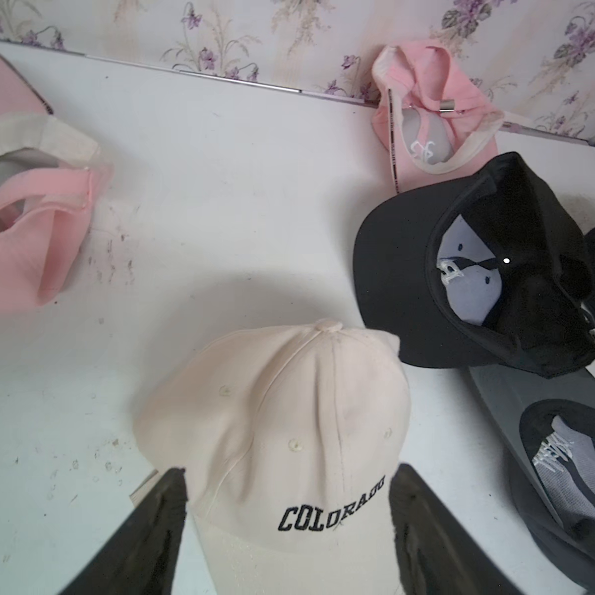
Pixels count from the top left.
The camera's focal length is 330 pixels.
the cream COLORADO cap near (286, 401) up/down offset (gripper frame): down 6 cm
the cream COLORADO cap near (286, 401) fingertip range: 11 cm
